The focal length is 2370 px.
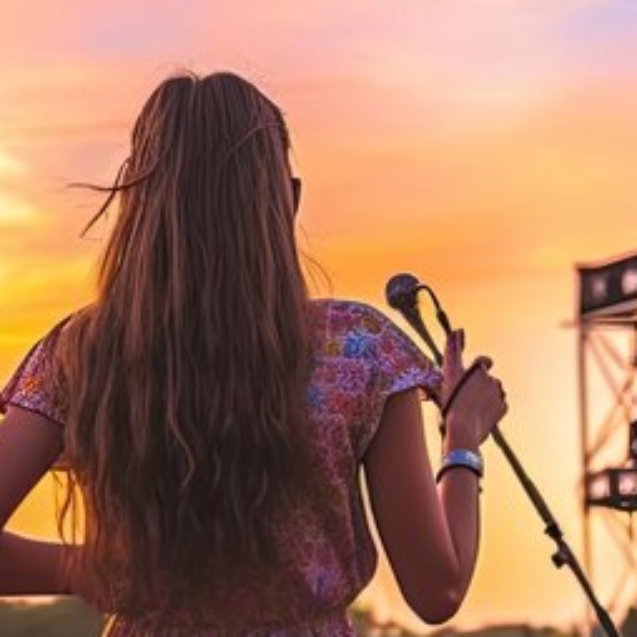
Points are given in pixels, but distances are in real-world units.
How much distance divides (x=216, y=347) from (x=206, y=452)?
0.12 meters

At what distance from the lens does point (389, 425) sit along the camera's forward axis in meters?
2.78

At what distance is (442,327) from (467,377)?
6.8 inches

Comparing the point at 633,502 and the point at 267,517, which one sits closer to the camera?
the point at 267,517

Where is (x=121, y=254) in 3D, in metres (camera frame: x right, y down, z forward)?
(-0.23, -0.08, 2.82)

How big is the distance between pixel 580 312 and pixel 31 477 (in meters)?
26.6

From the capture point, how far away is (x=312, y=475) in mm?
2753

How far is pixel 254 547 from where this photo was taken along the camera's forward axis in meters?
2.72

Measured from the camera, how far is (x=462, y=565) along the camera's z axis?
9.22 feet

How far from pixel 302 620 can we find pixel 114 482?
0.88 ft

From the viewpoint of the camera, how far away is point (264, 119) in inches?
111

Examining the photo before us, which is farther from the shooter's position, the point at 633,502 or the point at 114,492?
the point at 633,502

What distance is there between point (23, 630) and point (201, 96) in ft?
84.1

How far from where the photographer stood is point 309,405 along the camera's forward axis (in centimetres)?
276

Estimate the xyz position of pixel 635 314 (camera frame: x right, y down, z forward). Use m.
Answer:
(3.81, -0.05, 28.75)

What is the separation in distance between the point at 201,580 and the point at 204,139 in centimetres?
52

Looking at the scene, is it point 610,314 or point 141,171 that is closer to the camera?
point 141,171

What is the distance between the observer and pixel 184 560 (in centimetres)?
273

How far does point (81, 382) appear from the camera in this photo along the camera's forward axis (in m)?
2.79

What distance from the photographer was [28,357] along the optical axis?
2.85 metres

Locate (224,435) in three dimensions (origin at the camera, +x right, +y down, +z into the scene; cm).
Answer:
(-11, 13, 270)
